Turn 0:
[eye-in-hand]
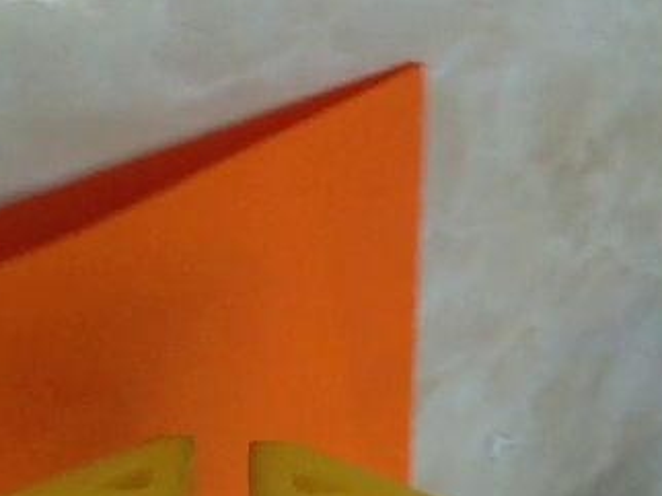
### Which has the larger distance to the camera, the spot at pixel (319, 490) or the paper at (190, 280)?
Of the spot at pixel (319, 490) and the paper at (190, 280), the more remote from the camera is the paper at (190, 280).

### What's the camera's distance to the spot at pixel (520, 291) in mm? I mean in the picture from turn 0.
The z-distance from the camera to the spot at pixel (520, 291) is 187 millimeters.

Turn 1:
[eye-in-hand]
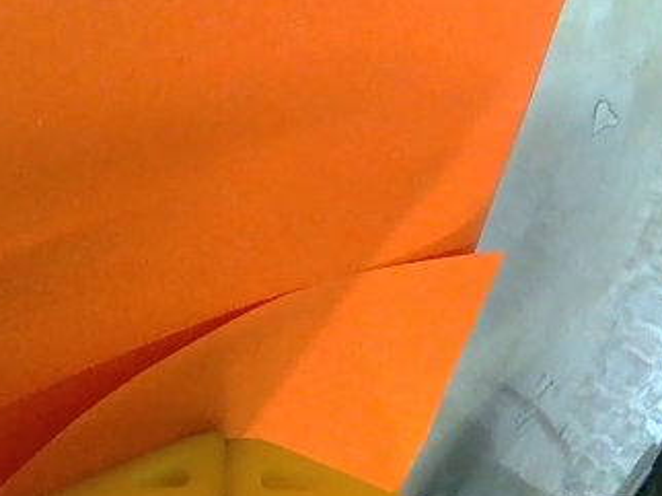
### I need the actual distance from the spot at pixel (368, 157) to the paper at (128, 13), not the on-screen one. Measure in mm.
The paper at (128, 13) lies at a distance from the spot at pixel (368, 157) of about 41 millimeters.

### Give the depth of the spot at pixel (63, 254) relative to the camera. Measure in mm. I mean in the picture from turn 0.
The spot at pixel (63, 254) appears at a camera distance of 94 millimeters.

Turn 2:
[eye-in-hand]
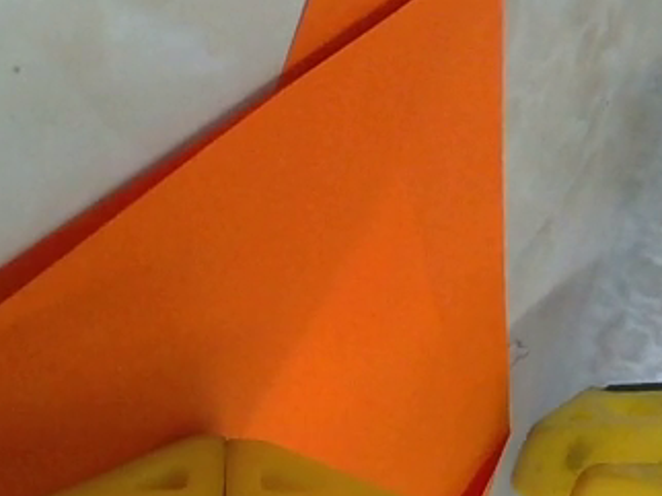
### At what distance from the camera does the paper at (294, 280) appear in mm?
The distance from the camera to the paper at (294, 280) comes out to 97 millimeters.

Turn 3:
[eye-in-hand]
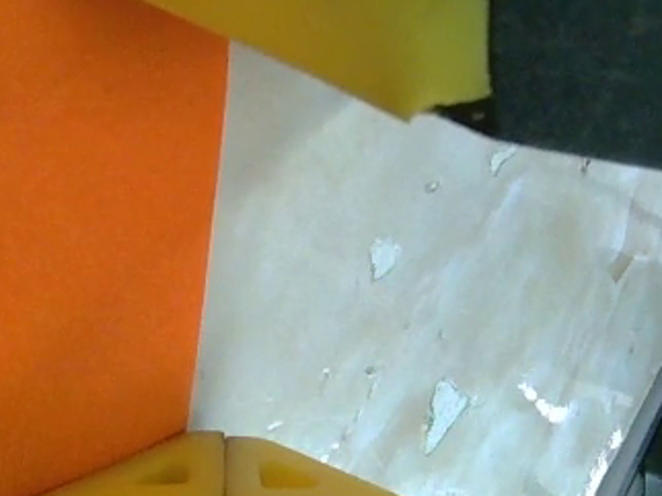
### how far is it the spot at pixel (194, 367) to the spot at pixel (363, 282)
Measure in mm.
Measured point to point, the spot at pixel (194, 367) and the spot at pixel (363, 282) are 37 millimeters apart.

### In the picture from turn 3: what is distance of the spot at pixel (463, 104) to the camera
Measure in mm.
The spot at pixel (463, 104) appears at a camera distance of 49 millimeters.

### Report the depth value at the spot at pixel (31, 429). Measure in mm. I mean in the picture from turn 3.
Along the camera's viewing axis, the spot at pixel (31, 429) is 73 millimeters out.

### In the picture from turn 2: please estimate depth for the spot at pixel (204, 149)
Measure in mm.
The spot at pixel (204, 149) appears at a camera distance of 78 millimeters.

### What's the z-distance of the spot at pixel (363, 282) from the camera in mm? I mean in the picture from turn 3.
The depth at the spot at pixel (363, 282) is 120 millimeters.

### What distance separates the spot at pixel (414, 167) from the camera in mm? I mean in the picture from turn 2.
The camera is separated from the spot at pixel (414, 167) by 113 millimeters.

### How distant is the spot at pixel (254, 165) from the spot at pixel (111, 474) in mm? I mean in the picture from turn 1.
Measured point to point, the spot at pixel (111, 474) and the spot at pixel (254, 165) are 34 millimeters apart.

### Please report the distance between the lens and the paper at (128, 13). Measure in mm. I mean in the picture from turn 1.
The depth of the paper at (128, 13) is 59 millimeters.

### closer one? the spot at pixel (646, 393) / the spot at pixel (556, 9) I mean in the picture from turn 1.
Between the spot at pixel (646, 393) and the spot at pixel (556, 9), the lens is nearest to the spot at pixel (556, 9).

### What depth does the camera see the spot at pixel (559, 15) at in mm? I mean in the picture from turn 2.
The spot at pixel (559, 15) is at a depth of 148 millimeters.

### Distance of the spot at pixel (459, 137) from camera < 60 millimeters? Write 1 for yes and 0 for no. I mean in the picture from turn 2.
0

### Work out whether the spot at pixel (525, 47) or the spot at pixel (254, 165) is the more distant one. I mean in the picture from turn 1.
When the spot at pixel (525, 47) and the spot at pixel (254, 165) are compared by camera distance, the farther is the spot at pixel (525, 47).

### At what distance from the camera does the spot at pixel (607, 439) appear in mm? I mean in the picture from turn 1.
The depth of the spot at pixel (607, 439) is 309 millimeters.

